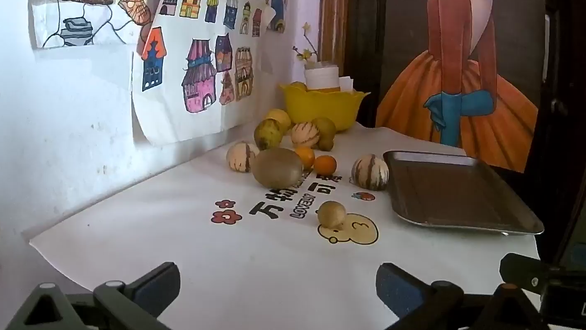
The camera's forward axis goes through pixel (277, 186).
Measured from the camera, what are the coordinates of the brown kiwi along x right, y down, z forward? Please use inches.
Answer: (0.0, -1.1, 14.4)
